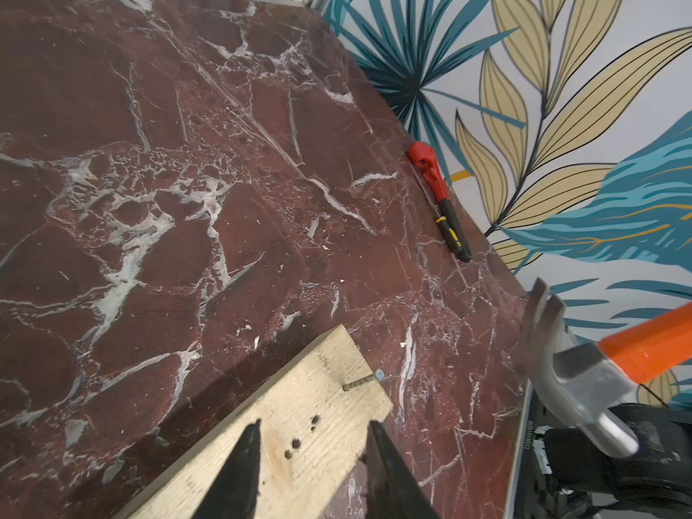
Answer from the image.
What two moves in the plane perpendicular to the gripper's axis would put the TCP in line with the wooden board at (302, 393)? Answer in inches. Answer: left: 0.3 in, then down: 3.5 in
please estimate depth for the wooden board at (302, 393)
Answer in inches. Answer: 8.6 in
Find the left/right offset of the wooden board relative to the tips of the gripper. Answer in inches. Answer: left: 0.3 in
